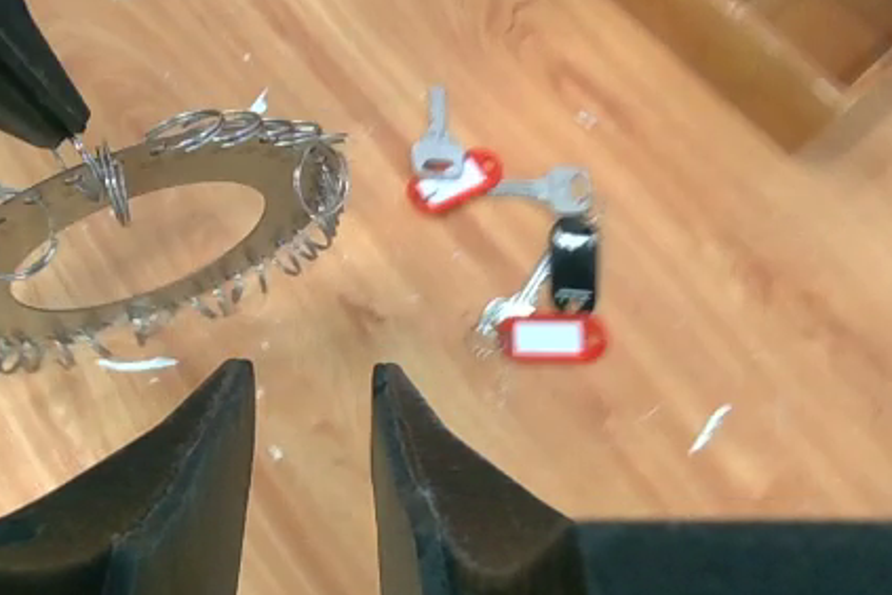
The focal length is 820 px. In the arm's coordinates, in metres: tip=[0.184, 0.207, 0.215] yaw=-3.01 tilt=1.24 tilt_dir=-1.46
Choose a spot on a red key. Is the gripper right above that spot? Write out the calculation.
Red key: at (429, 195)
Where the gripper would land: (305, 499)
Offset right in the image ≈ 0.054 m
Offset up in the image ≈ 0.135 m
Image right, in the arm's axes = (cos(yaw), sin(yaw)) = (cos(-3.01), sin(-3.01)) = (-0.991, -0.131)
Image up, in the arm's axes = (-sin(yaw), cos(yaw)) = (0.131, -0.991)
Move = offset right × image right + offset up × image up = 0.054 × (-0.991, -0.131) + 0.135 × (0.131, -0.991) = (-0.036, -0.141) m
New position = tip + move = (0.184, 0.207) + (-0.036, -0.141) = (0.148, 0.066) m
Distance to move = √((-0.036)² + (-0.141)²) = 0.146 m
Lined up (within 0.02 m)? 0.146 ≥ 0.02, so no
